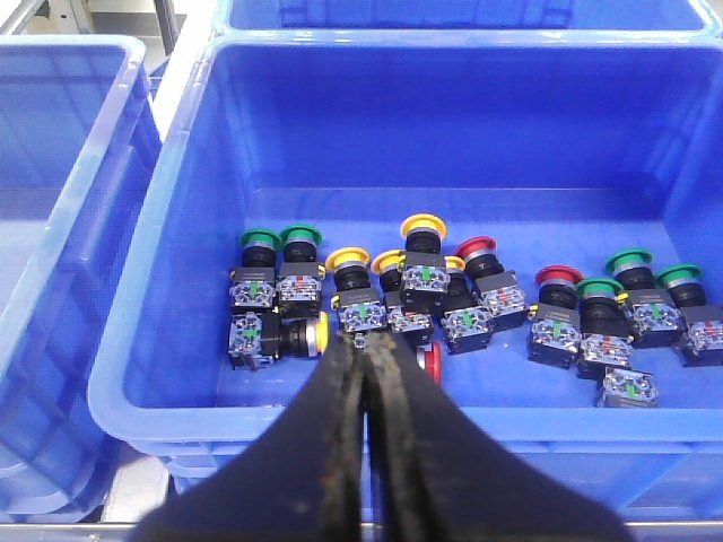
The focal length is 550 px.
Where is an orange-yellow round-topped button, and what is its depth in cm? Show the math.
Location: (418, 220)
Endpoints: (401, 225), (445, 226)
Size in pixels = √((445 - 401)² + (226 - 225)²) = 44 px
Actual size ≈ 3.7 cm
Distance from the camera = focal length × actual size / size in pixels = 550 × 3.7 / 44 = 46.2 cm
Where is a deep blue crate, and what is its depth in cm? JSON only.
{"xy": [521, 17], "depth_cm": 73.6}
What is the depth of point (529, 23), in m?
0.731
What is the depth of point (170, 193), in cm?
33.0
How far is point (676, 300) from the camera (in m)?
0.445
